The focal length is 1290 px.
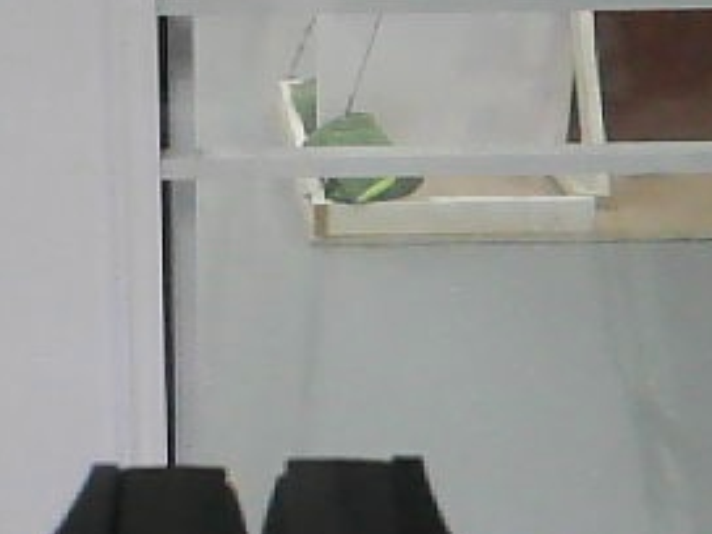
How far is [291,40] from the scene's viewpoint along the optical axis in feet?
1.623

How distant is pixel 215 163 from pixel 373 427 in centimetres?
14.4

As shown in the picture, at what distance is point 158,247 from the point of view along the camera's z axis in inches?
19.91

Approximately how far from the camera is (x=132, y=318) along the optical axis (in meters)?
0.513

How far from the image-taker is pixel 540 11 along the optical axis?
0.508 m

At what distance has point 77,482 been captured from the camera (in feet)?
1.772

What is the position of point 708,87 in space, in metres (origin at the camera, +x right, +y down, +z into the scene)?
(0.137, -0.070, 0.517)

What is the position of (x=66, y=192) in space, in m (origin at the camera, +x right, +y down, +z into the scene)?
(-0.111, -0.029, 0.491)

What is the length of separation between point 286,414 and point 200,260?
8.4cm

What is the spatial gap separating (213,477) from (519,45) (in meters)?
0.424

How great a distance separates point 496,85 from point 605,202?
0.233ft

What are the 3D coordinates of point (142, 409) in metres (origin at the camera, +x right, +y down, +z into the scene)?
(-0.087, 0.059, 0.528)

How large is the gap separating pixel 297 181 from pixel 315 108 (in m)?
0.031

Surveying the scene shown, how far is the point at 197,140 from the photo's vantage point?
1.652 feet

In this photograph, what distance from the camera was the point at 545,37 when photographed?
511mm

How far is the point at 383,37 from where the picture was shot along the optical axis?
0.500 meters

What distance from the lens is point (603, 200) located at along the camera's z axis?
0.543m

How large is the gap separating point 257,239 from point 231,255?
1.2cm
